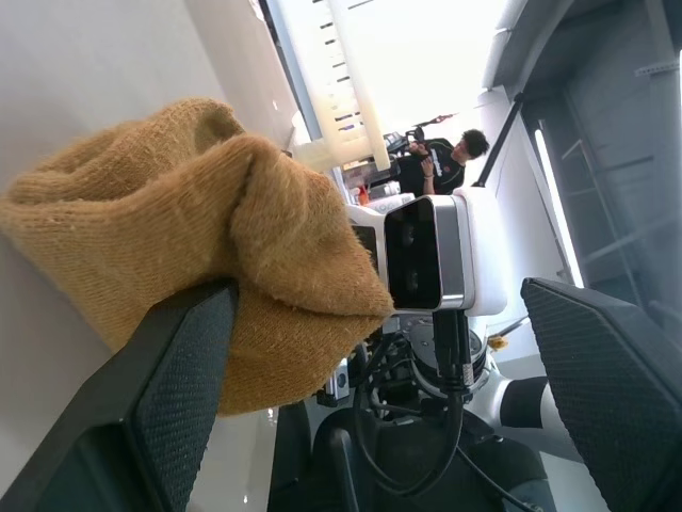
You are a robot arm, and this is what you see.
[request] How far from the camera would you say the point at (314, 225) is in centimeters? Tell me briefly.
[reply] 10.4 cm or so.
[request] How far from the camera would you say the point at (525, 419) is in centimeters? Tell me briefly.
[reply] 35.0 cm or so.
[request] How far from the camera would you say the sock at (176, 229) is in centimeters? Tell me briefly.
[reply] 8.2 cm or so.
[request] How far from the camera would you say the point at (326, 190) is in centimeters? Tell me briefly.
[reply] 10.3 cm or so.
[request] How far from the camera would you say the point at (184, 156) is in centimeters? Tell me briefly.
[reply] 11.3 cm or so.
